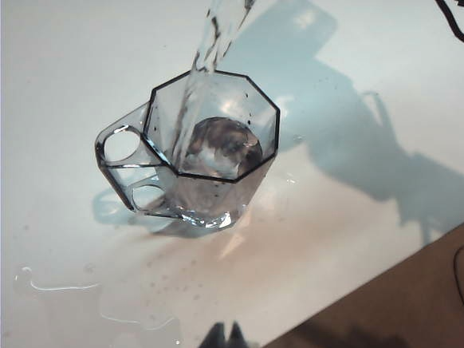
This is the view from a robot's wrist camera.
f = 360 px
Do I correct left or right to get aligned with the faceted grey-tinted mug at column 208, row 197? Left.
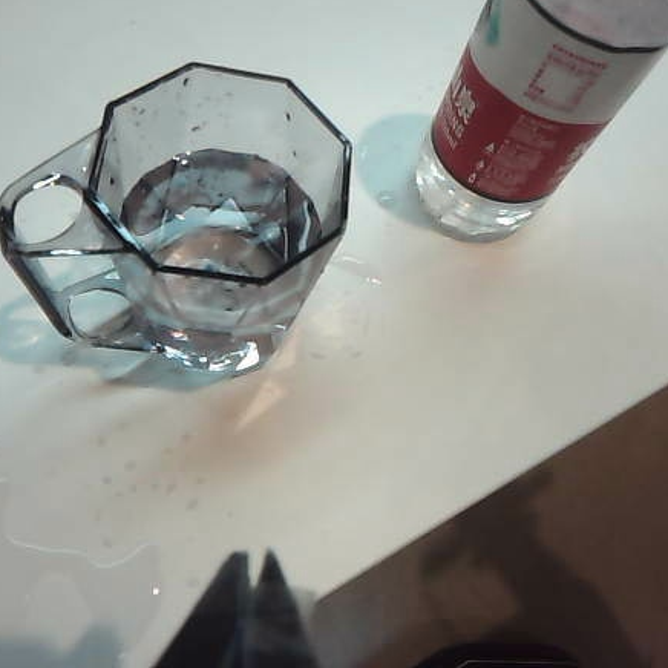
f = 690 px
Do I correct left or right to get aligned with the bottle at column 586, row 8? Right.
